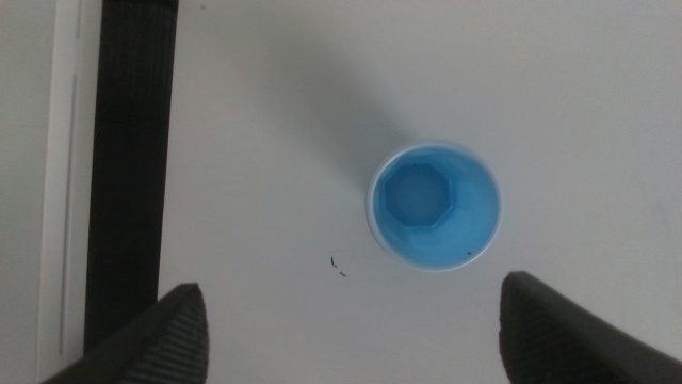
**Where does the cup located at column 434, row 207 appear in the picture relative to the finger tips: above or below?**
In the picture, the cup located at column 434, row 207 is above the finger tips.

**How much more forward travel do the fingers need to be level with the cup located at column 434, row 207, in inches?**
8 inches from the fingertips.

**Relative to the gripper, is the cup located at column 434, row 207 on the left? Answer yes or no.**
no

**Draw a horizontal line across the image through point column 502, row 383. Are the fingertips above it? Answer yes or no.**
Yes.

